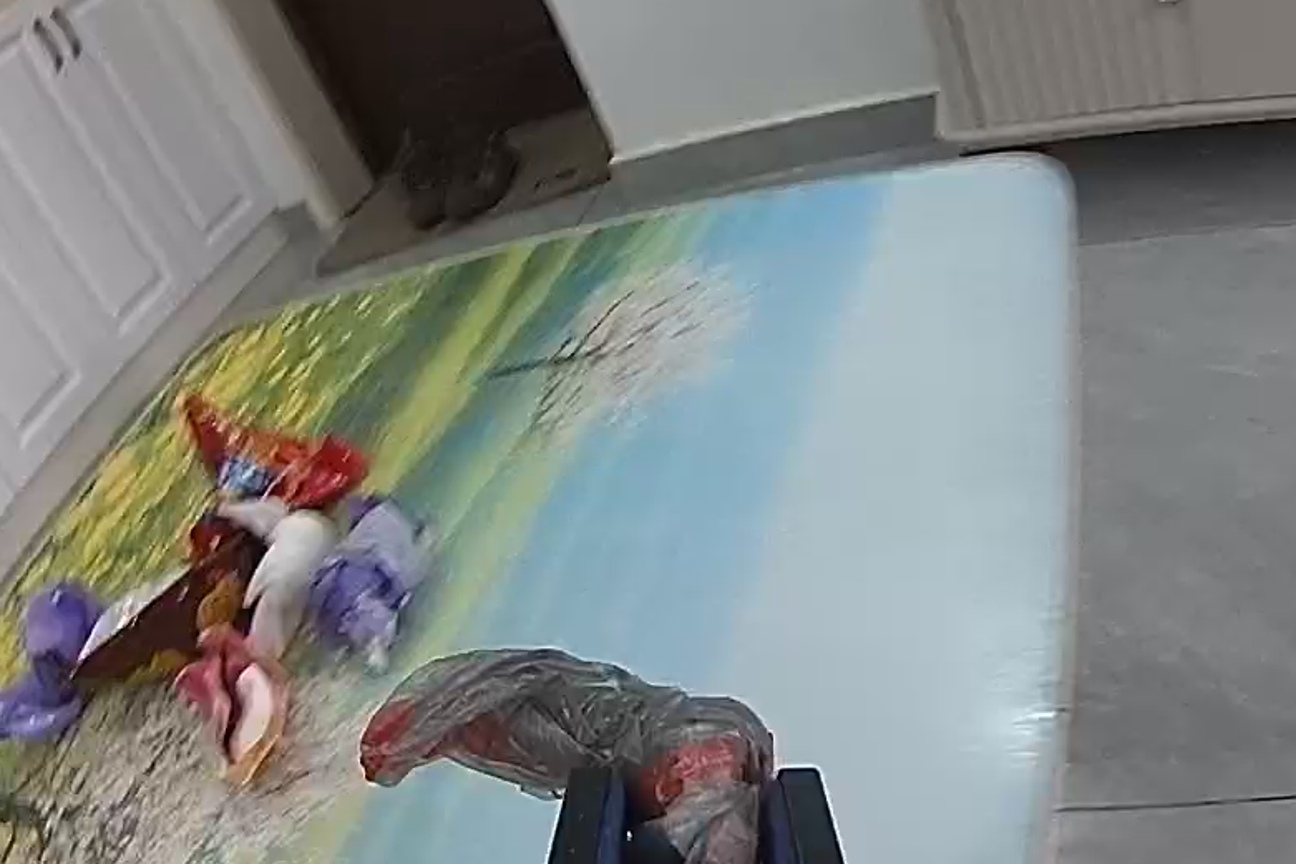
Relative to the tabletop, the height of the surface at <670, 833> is twelve centimetres.
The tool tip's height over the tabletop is ten centimetres.
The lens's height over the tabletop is twenty-one centimetres.
